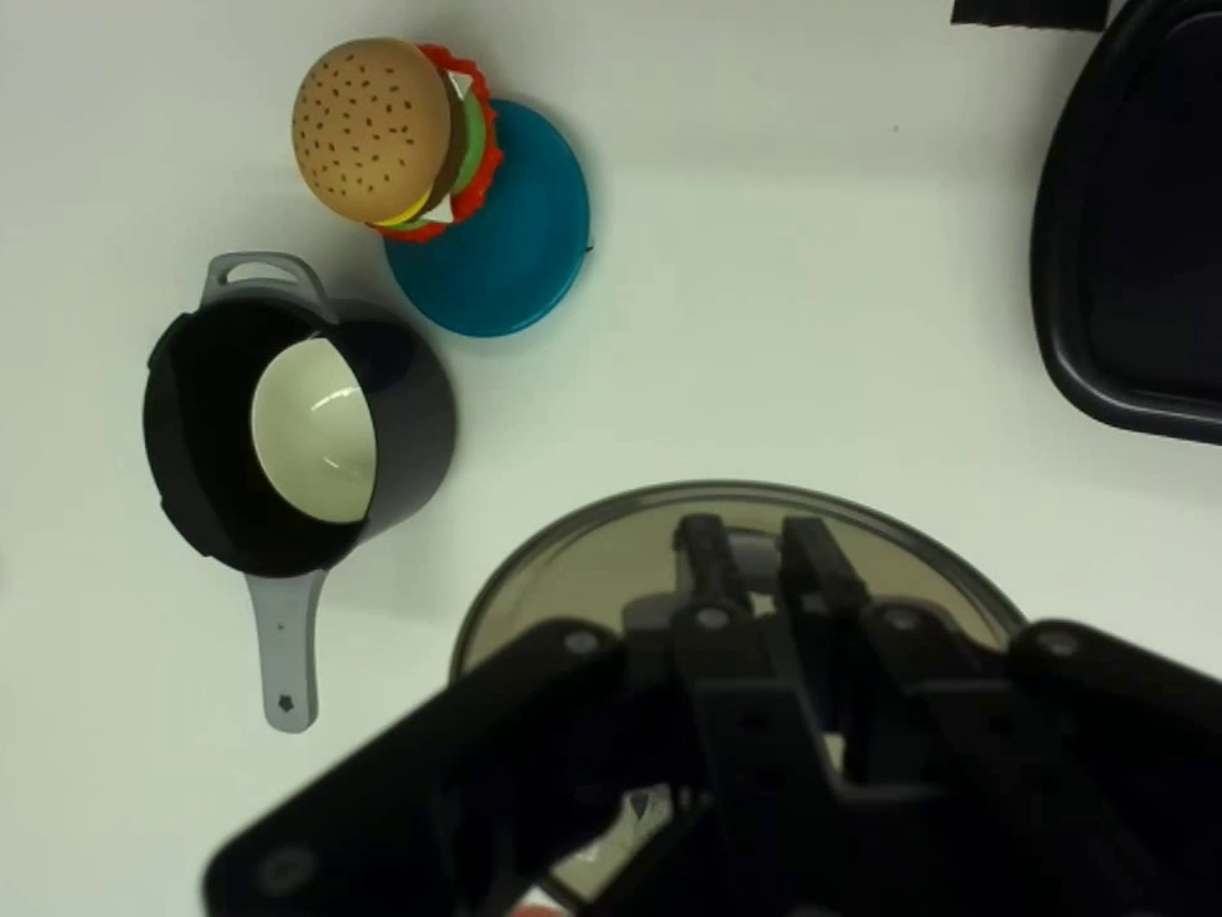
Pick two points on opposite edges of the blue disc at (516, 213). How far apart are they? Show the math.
True size ≈ 9.7 cm
Edge pixels: (433, 321), (568, 146)
Size in the image = √((568 - 433)² + (321 - 146)²) = 221 px
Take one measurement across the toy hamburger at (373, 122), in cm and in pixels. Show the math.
True size ≈ 8.1 cm
Edge pixels: (301, 88), (492, 178)
Size in the image = √((492 - 301)² + (178 - 88)²) = 211 px
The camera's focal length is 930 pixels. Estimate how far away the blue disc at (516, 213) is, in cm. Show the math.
Depth = focal length × true size / size in the image = 930 × 9.7 / 221 = 40.8 cm
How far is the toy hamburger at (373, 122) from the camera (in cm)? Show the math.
Depth = focal length × true size / size in the image = 930 × 8.1 / 211 = 35.7 cm
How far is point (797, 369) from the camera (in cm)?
38.1
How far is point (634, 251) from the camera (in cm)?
39.5
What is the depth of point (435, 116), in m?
0.352
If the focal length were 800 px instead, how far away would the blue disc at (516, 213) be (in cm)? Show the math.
Depth = focal length × true size / size in the image = 800 × 9.7 / 221 = 35.1 cm
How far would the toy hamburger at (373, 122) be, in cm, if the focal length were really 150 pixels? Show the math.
Depth = focal length × true size / size in the image = 150 × 8.1 / 211 = 5.8 cm
